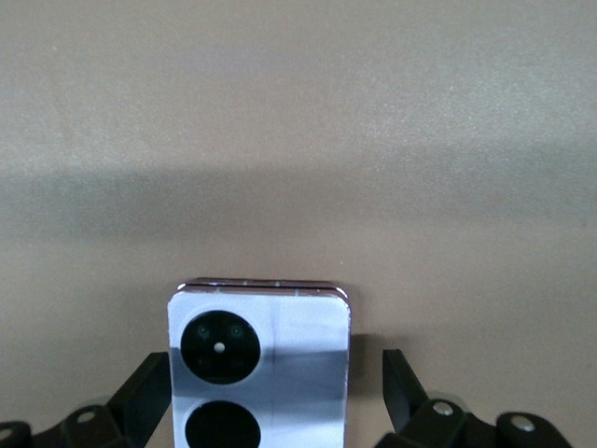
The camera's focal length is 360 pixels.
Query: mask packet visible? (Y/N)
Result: N
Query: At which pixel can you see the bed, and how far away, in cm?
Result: Not in view
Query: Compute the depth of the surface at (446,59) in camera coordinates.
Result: Approx. 14 cm
